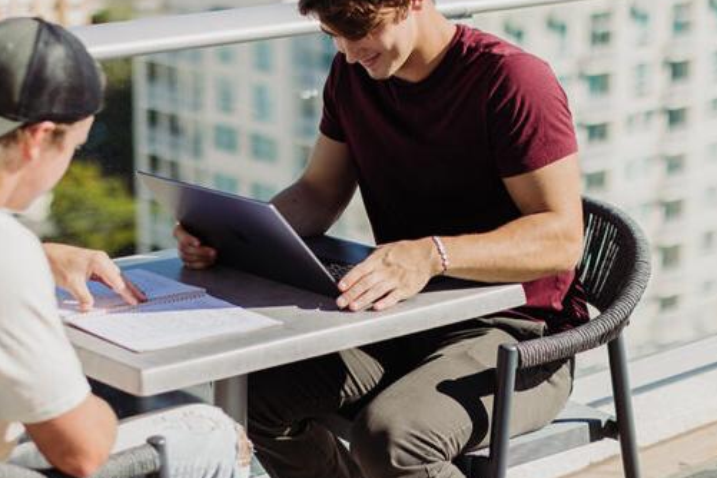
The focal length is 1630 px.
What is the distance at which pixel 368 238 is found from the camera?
336 cm

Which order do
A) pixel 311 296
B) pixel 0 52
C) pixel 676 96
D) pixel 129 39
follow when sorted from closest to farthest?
pixel 0 52 → pixel 311 296 → pixel 129 39 → pixel 676 96

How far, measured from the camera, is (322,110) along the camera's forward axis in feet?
9.89

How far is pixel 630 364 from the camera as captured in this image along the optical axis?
4330 millimetres

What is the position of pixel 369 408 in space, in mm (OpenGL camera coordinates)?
(18, -273, -2638)

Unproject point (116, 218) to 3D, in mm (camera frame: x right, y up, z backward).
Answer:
(-482, 41, -3227)

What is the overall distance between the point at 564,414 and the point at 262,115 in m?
1.05

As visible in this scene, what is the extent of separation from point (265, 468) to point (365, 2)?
0.92m

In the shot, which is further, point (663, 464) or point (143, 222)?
point (663, 464)

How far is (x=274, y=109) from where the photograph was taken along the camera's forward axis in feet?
11.9

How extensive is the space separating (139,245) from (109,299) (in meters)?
0.74

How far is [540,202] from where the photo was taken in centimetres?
268

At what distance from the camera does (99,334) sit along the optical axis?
2.22 metres

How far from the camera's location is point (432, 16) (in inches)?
109

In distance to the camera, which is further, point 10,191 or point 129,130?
point 129,130

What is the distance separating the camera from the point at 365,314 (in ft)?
7.74

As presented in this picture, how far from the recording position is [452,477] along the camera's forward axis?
2.65 meters

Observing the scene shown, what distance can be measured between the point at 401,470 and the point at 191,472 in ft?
1.80

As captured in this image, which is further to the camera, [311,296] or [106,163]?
[106,163]

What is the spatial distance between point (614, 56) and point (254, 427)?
1793 mm

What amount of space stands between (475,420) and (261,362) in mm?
608

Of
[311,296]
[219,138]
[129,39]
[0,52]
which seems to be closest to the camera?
[0,52]

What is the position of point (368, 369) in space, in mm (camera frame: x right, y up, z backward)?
(17, -231, -2882)
